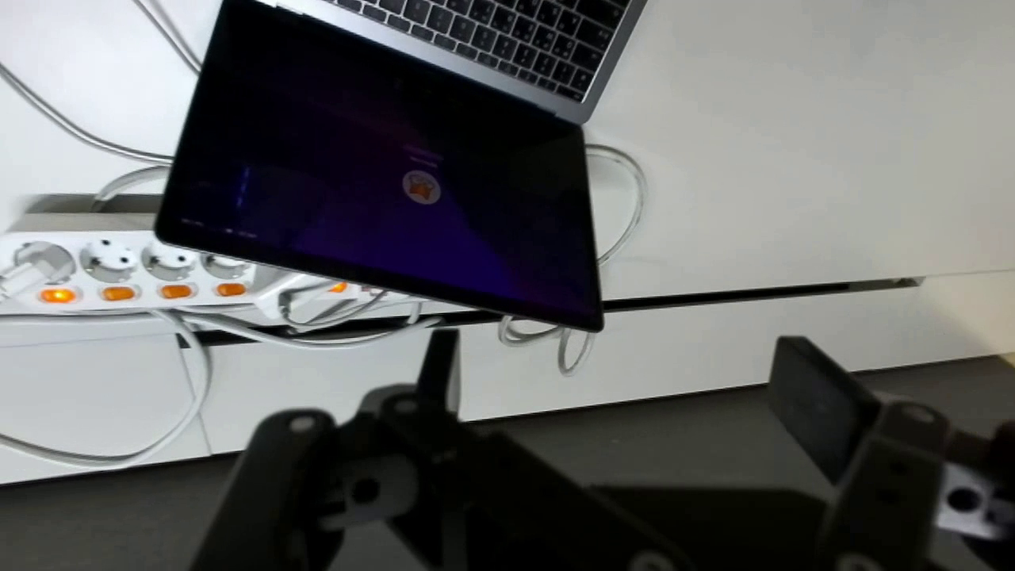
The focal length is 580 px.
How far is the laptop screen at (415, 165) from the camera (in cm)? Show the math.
Actual size ≈ 30.2 cm
Opposite edges: (187, 117), (591, 202)
Apparent size = √((591 − 187)² + (202 − 117)²) = 413 px
Depth = focal length × actual size / apparent size = 580 × 30.2 / 413 = 42.4 cm
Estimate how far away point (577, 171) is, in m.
0.510
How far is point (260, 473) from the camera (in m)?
0.094
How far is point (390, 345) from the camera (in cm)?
63.3
